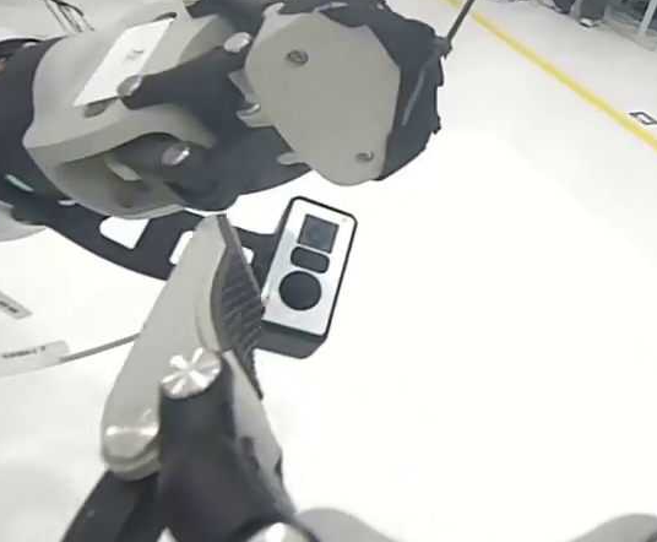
Seen from the camera, the surface at 347,118 lies at a depth of 153mm.
Comparing the surface at 645,172 with the surface at 163,64, the object at greater depth is the surface at 645,172.
From the viewpoint of this photo, the surface at 398,514 is 382mm away.
Depth comparison of the surface at 186,41 and the surface at 537,271: the farther is the surface at 537,271.
The depth of the surface at 530,255 is 569mm.
